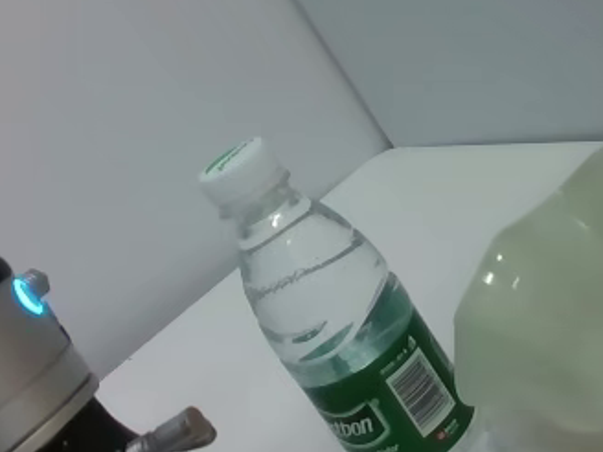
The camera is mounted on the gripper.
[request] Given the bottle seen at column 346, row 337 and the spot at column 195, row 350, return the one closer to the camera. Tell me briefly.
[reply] Looks like the bottle seen at column 346, row 337.
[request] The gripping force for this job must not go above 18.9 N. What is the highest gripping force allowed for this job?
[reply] The highest gripping force allowed is 18.9 N.
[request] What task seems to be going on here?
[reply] Grasping a water bottle
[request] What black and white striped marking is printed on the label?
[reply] It is a barcode.
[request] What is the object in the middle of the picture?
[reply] It is a clear plastic bottle with a white cap and a green label.
